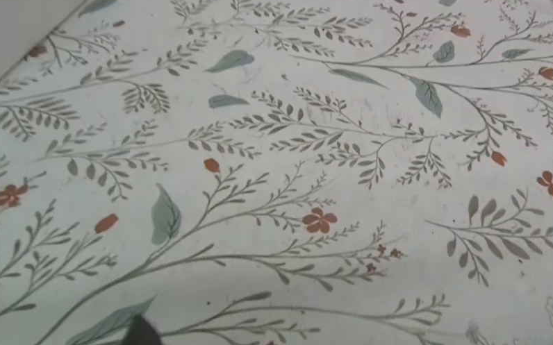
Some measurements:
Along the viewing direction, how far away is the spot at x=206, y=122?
27.5 centimeters
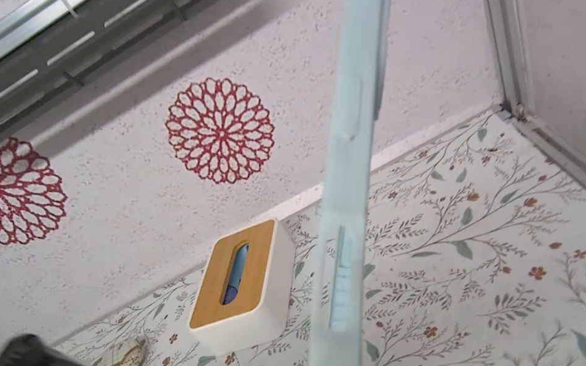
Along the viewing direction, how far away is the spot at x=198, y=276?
74.4 centimeters
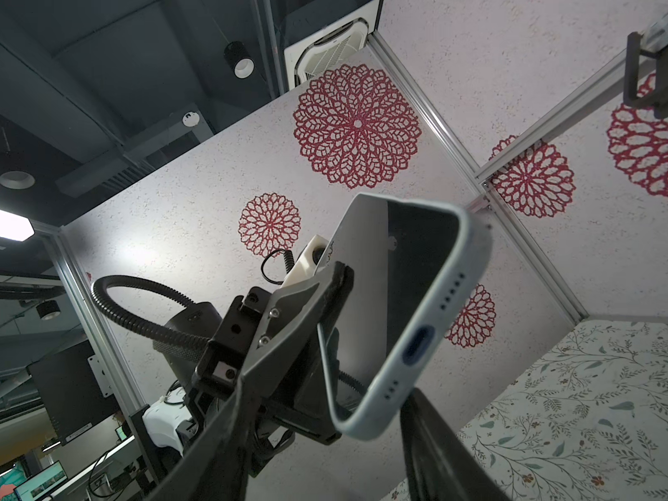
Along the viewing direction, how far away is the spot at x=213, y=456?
6.6 centimeters
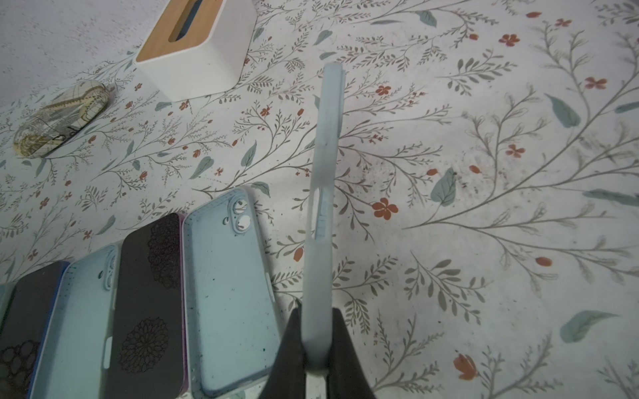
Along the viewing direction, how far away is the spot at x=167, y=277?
20.3 centimeters
